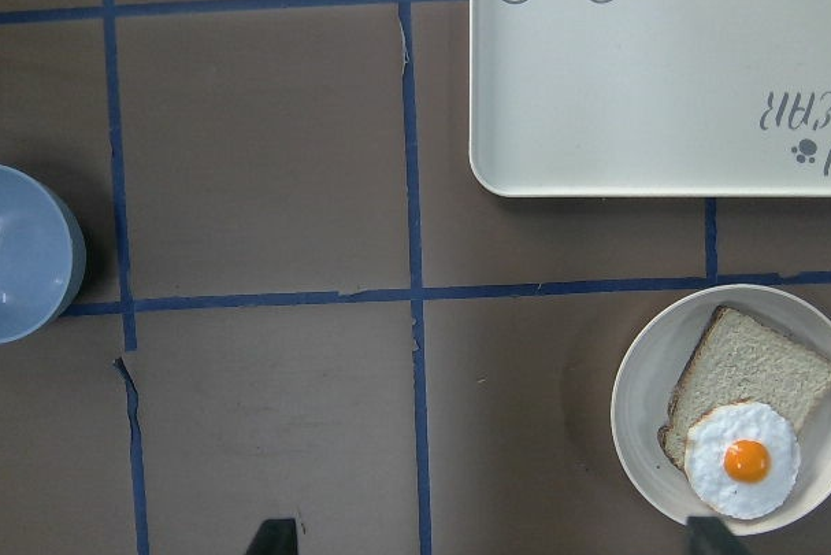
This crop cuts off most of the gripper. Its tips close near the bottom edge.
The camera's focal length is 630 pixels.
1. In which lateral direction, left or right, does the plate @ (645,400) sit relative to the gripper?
right
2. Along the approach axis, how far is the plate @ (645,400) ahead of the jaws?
roughly 13.8 in
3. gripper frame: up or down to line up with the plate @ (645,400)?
down
